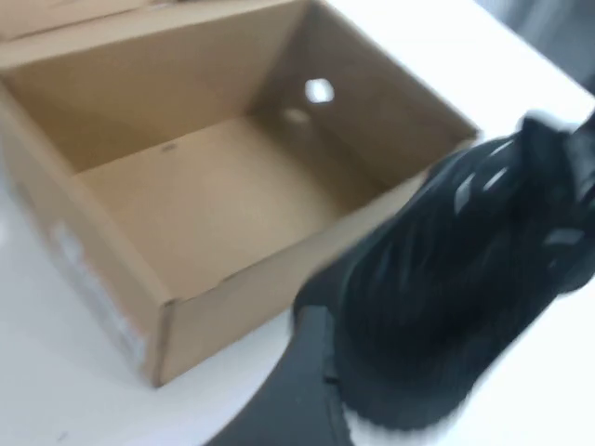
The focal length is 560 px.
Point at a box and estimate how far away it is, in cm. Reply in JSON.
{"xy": [191, 185], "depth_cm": 52.2}
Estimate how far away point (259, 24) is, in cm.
52.0
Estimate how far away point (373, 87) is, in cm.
53.8
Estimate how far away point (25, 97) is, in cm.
40.9
